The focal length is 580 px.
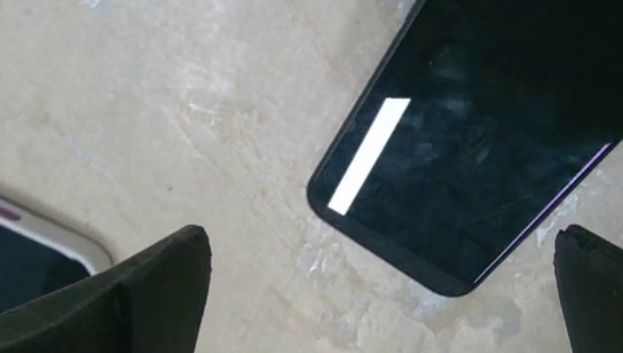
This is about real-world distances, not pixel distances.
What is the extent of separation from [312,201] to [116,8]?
95mm

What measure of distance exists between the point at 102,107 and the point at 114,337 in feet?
0.495

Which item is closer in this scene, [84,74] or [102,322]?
[102,322]

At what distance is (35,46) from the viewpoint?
9.15 inches

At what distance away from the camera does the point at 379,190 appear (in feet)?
0.650

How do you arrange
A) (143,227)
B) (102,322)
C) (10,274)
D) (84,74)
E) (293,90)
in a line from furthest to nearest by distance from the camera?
(10,274), (143,227), (84,74), (293,90), (102,322)

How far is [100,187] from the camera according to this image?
0.840 ft

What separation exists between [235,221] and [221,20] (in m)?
0.080

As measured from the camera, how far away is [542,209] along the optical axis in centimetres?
17.7

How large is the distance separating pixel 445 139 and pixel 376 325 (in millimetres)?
95

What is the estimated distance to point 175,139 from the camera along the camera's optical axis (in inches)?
9.01

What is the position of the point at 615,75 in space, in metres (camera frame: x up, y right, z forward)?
(0.028, 0.083, 0.149)

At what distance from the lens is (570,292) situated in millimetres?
132

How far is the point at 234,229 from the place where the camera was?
240mm

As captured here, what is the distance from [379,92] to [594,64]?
6.4cm

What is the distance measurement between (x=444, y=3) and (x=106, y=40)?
0.125 meters

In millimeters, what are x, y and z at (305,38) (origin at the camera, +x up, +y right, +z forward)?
(45, -1, 190)

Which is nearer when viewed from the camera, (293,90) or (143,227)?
(293,90)

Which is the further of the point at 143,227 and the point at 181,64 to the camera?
the point at 143,227

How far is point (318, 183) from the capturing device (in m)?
0.207

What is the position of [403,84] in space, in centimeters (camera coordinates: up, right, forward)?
(2.8, 2.8, 17.6)

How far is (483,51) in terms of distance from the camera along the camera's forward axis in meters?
0.161

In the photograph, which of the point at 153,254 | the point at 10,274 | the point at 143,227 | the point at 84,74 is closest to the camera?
the point at 153,254
